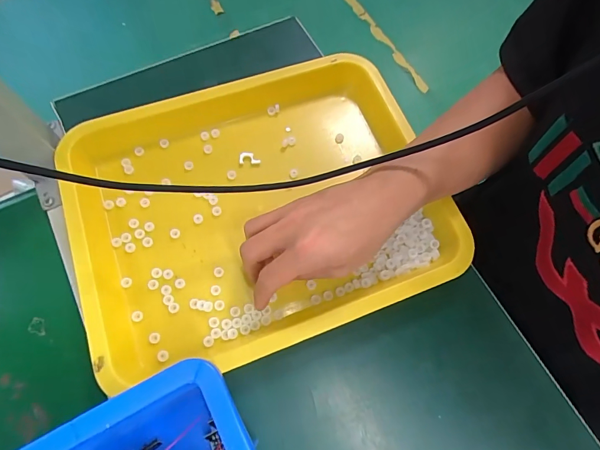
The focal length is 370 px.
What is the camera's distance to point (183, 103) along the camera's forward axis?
363mm

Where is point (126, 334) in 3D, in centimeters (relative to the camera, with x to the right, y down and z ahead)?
(-14.8, 9.3, 31.5)

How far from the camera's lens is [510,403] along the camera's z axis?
0.312 metres

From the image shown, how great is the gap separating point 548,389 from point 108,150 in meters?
0.458

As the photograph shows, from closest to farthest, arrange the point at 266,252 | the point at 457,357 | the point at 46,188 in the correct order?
the point at 266,252 < the point at 457,357 < the point at 46,188

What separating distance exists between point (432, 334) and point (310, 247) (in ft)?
0.484

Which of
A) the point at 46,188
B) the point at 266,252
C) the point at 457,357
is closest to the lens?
the point at 266,252

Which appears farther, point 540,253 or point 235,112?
point 235,112

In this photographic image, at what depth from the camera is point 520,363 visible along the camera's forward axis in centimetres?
32.5

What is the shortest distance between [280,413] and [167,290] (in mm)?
142

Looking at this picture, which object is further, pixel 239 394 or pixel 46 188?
pixel 46 188

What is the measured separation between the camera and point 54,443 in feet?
0.744

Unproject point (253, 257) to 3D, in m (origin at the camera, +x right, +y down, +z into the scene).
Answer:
(-0.037, 0.025, 0.291)

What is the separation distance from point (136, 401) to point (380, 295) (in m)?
0.193

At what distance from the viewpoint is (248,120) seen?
0.396m

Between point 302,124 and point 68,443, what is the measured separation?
329 millimetres

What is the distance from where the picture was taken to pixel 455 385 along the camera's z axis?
31.3 centimetres

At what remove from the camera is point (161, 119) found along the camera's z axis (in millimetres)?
363

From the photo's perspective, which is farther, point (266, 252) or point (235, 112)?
point (235, 112)

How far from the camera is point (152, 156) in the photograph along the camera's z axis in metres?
0.378

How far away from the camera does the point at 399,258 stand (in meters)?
0.335

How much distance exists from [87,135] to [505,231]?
1.375ft

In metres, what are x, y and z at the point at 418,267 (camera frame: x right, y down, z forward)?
(0.108, 0.039, 0.336)
